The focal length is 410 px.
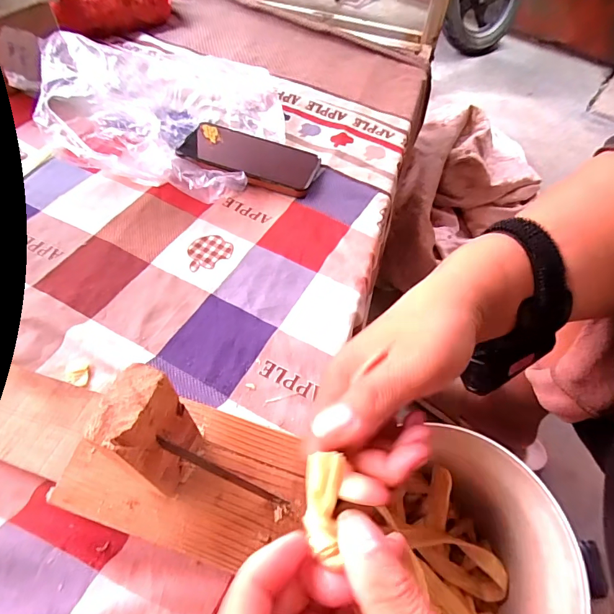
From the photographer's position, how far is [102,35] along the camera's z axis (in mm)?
652

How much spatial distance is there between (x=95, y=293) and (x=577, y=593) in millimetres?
525

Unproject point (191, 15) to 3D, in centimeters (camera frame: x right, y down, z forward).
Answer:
(-20.5, -51.9, 72.7)

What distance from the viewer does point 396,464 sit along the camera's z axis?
21.5 cm

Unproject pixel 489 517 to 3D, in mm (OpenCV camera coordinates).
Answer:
(237, 274, 533)

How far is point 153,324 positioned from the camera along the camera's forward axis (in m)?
0.365

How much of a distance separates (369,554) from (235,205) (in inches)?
15.28

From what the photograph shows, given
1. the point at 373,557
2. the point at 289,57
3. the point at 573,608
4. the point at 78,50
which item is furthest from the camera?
the point at 289,57

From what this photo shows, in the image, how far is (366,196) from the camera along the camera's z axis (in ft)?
1.593

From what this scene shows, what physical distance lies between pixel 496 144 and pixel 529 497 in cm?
100.4

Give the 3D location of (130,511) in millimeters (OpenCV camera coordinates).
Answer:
(-108, 125, 250)

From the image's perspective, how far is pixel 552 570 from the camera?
0.407 meters

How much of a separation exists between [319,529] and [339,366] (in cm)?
8.0

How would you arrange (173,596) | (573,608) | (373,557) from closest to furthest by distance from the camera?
(373,557)
(173,596)
(573,608)

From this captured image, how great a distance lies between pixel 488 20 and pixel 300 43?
4.226ft

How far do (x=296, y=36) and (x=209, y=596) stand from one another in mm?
793

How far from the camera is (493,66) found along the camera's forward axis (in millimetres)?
1529

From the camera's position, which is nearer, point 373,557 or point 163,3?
point 373,557

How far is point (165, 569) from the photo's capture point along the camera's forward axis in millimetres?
258

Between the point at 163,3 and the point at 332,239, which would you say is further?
the point at 163,3

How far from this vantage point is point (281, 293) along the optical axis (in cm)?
39.8

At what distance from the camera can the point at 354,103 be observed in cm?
59.9

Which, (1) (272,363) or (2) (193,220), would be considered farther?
(2) (193,220)
